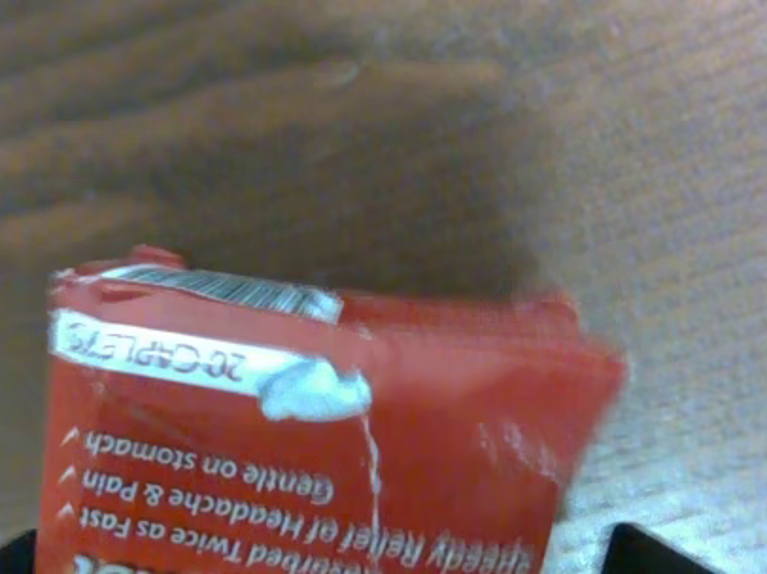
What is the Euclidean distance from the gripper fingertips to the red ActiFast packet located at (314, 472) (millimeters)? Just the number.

33

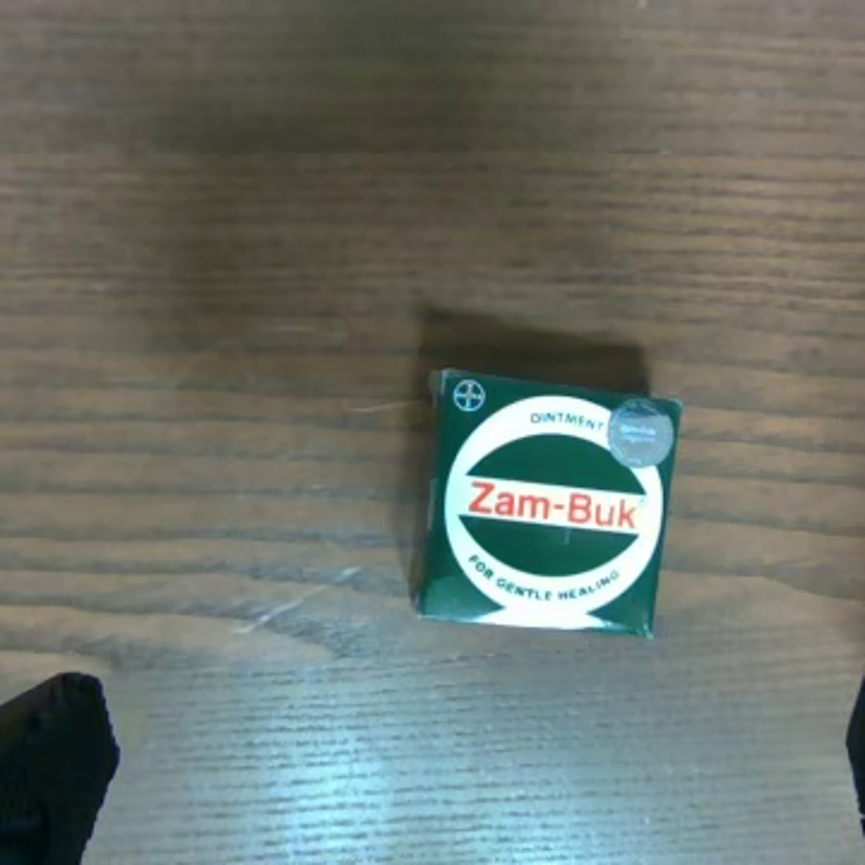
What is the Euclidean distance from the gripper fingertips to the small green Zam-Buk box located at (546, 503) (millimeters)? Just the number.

103

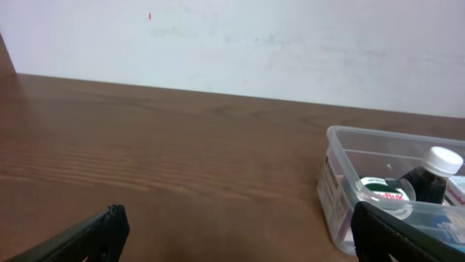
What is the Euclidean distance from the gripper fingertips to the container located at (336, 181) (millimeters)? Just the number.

212

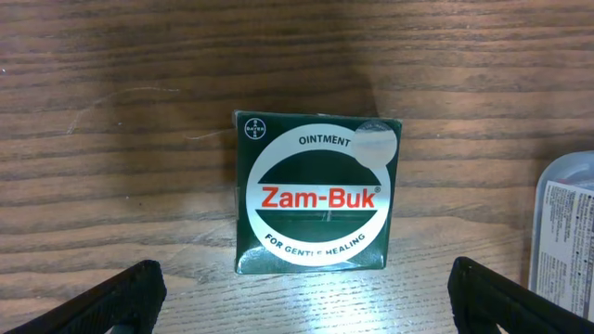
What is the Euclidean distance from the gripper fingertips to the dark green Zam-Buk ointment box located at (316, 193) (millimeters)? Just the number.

31

